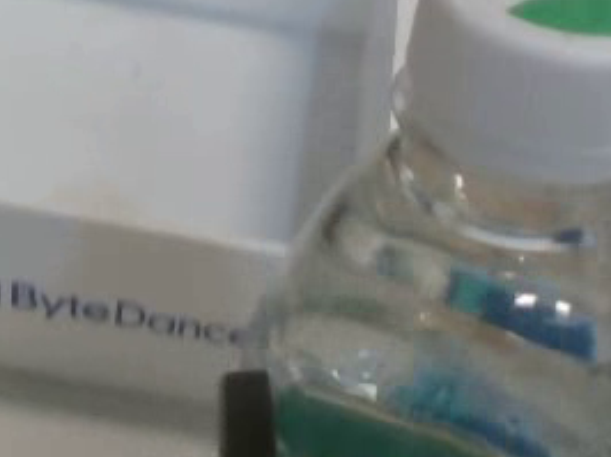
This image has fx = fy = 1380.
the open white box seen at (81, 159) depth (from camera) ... 19.8 inches
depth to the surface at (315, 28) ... 22.6 inches
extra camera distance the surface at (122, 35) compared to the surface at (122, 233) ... 6.5 inches
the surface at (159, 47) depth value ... 21.7 inches
